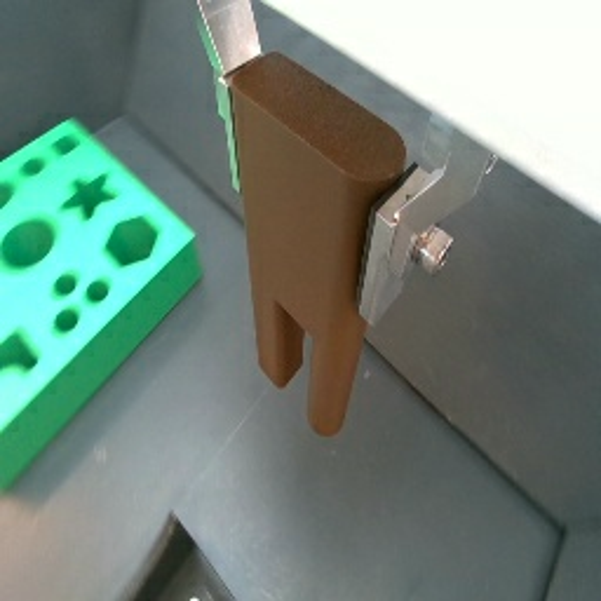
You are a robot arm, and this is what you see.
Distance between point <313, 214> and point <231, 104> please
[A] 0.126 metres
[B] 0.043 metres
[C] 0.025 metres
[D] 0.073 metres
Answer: B
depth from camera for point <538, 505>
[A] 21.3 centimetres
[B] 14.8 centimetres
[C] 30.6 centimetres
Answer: C
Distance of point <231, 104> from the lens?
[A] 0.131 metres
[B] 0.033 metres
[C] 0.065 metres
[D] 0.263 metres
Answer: A
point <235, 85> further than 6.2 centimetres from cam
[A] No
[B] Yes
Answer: B
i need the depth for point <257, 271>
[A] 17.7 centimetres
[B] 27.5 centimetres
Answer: A
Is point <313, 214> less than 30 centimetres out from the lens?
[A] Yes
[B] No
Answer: A
